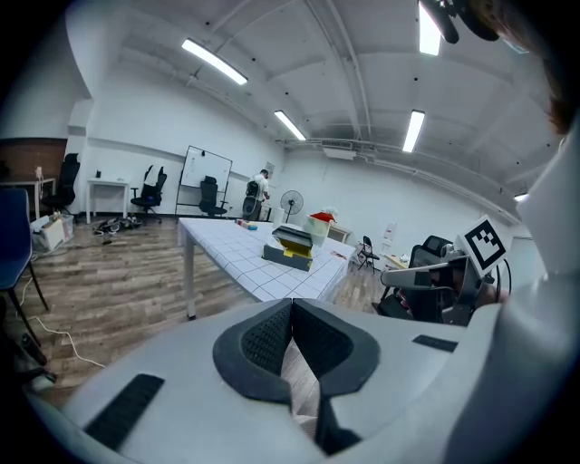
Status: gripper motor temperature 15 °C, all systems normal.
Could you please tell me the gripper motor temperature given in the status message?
It is 15 °C.
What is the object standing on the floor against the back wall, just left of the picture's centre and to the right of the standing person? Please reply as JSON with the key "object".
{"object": "fan"}
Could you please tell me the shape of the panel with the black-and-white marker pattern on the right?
The panel is square.
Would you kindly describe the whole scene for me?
This is a wide, fisheye view of a bright room with white walls, a wood-look floor and long ceiling lights. A white table with grid lines stands in the middle with a few items on it, and there are office chairs, a whiteboard and a person further back. Dark gripper jaws are visible in the foreground.
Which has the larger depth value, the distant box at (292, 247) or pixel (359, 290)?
Pixel (359, 290).
